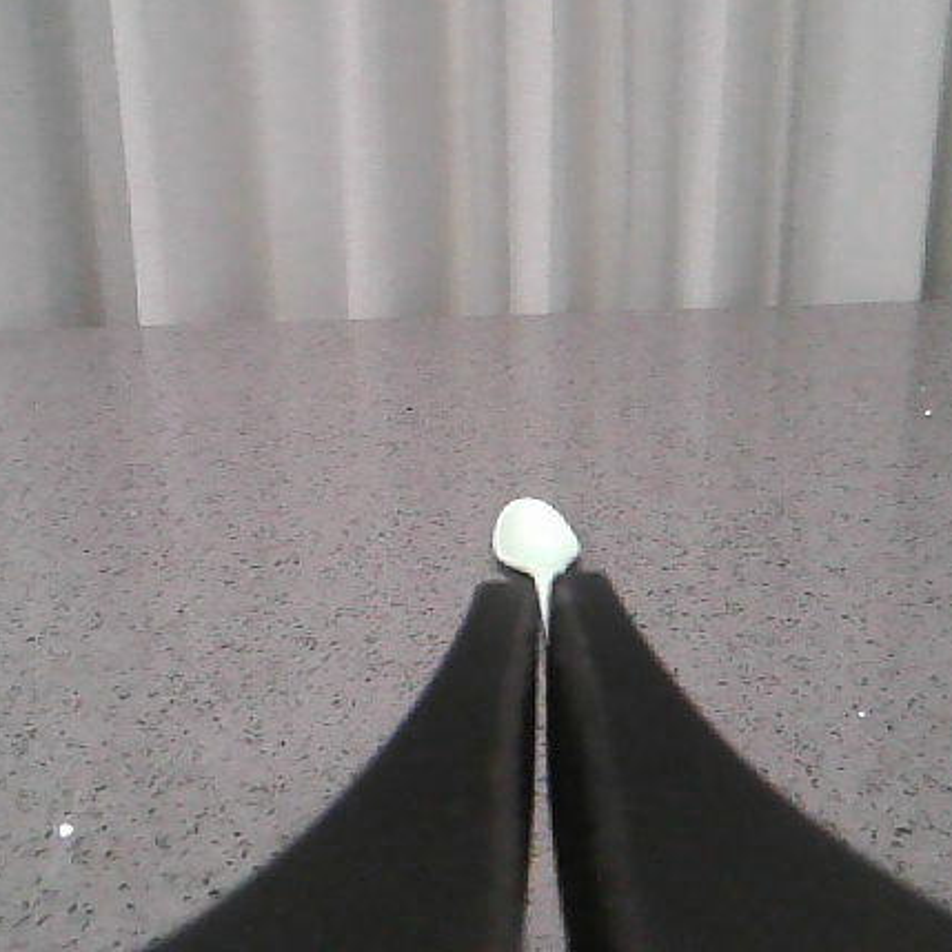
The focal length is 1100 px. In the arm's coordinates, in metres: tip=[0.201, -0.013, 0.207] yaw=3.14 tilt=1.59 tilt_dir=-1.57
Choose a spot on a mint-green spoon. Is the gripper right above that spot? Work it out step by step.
Mint-green spoon: at (538, 538)
Going straight down, the gripper lands: below the image
Error right in the image ≈ 0.007 m
Error up in the image ≈ 0.267 m
Image right, in the arm's axes = (cos(yaw), sin(yaw)) = (cos(3.14), sin(3.14)) = (-1.000, 0.002)
Image up, in the arm's axes = (-sin(yaw), cos(yaw)) = (-0.002, -1.000)
Move = error right × image right + error up × image up = 0.007 × (-1.000, 0.002) + 0.267 × (-0.002, -1.000) = (-0.008, -0.267) m
Goal = tip + move = (0.201, -0.013) + (-0.008, -0.267) = (0.193, -0.280) m
Distance to move = √((-0.008)² + (-0.267)²) = 0.267 m
Lined up (within 0.02 m)? 0.267 ≥ 0.02, so no
